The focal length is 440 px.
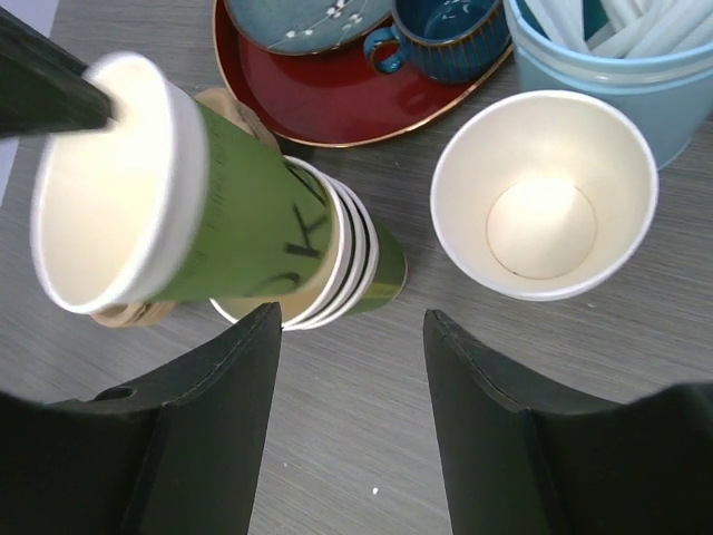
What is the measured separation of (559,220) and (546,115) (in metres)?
0.078

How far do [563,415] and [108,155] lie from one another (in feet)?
0.609

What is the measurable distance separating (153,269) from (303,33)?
315 mm

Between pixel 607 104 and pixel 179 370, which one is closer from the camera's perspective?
pixel 179 370

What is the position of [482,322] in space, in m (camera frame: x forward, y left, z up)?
(0.311, -0.089, -0.040)

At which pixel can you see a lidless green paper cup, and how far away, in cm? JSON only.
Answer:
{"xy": [212, 201], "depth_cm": 13.8}

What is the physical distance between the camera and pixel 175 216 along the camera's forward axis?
0.418 ft

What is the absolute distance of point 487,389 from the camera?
80 millimetres

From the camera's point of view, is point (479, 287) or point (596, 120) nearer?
point (596, 120)

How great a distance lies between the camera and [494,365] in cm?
9.3

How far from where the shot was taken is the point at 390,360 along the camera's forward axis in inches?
13.19

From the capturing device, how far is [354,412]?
34.2 cm

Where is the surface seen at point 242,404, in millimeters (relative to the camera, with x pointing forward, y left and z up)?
(102, 27, -32)

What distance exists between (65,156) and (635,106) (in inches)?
9.12

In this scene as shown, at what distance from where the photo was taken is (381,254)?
0.245 metres

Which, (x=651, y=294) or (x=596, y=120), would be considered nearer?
(x=596, y=120)

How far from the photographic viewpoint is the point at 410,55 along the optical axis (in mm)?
301

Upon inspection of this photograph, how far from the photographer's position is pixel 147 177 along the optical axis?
0.178 m
